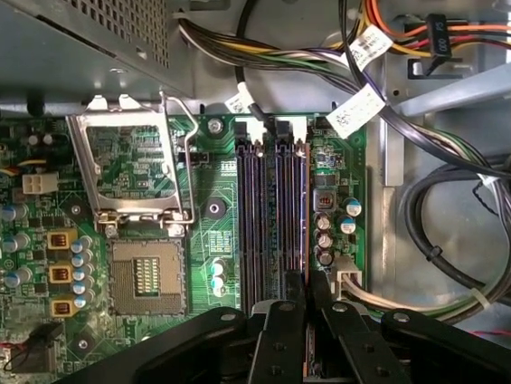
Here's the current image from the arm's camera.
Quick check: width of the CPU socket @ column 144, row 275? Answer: 1.6 inches
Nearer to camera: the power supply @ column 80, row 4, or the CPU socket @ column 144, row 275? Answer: The power supply
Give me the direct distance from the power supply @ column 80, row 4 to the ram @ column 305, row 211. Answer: 5.0 inches
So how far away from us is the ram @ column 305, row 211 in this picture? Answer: 7.0 inches
